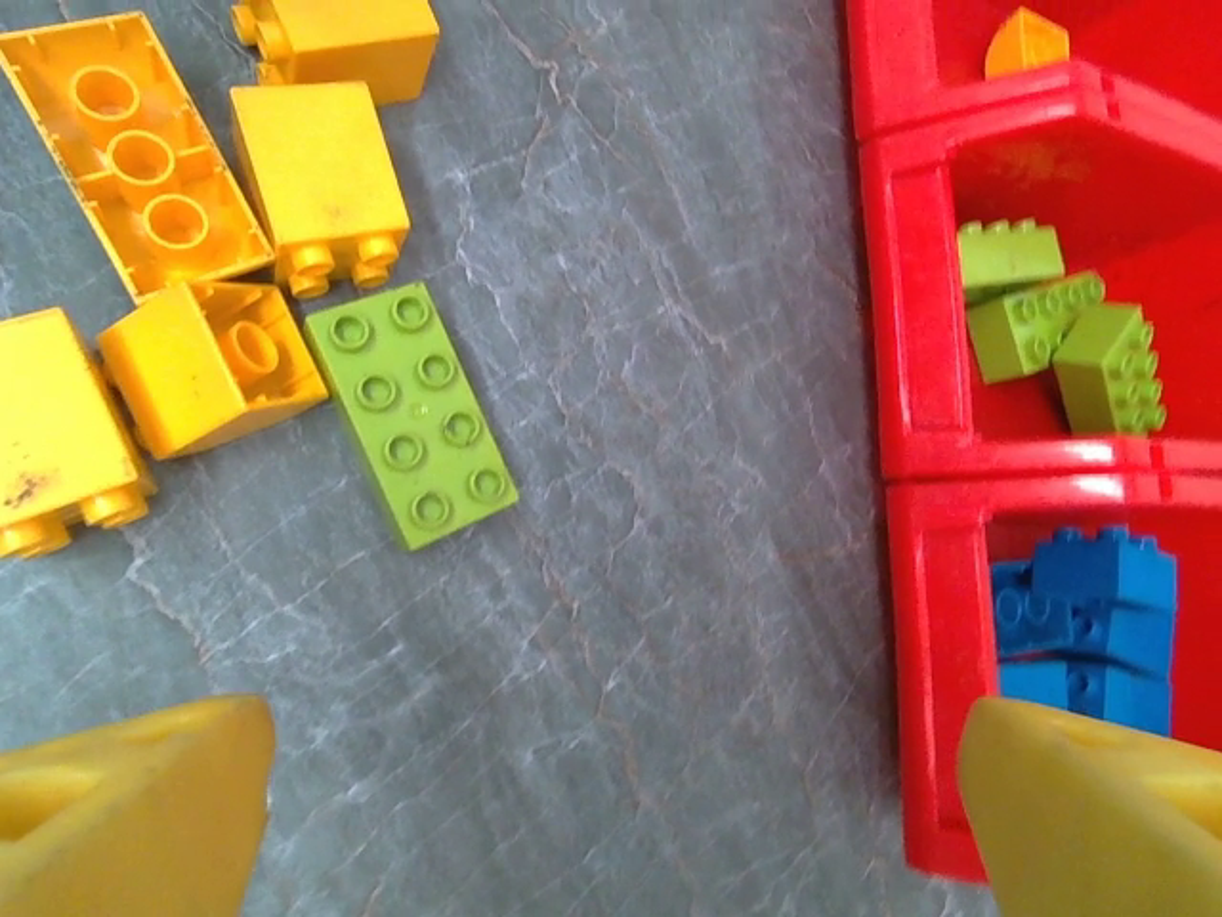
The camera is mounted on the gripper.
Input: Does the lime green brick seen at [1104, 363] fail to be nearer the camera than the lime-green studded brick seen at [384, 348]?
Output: Yes.
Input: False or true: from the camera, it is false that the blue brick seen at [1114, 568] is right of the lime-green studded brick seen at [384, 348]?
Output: False.
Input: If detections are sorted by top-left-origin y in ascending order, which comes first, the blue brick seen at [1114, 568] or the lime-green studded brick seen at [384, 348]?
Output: The lime-green studded brick.
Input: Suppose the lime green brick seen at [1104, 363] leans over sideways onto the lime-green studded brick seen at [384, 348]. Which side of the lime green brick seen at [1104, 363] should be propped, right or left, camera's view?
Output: Left.
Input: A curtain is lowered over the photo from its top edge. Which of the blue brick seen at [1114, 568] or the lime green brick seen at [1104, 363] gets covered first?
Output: The lime green brick.
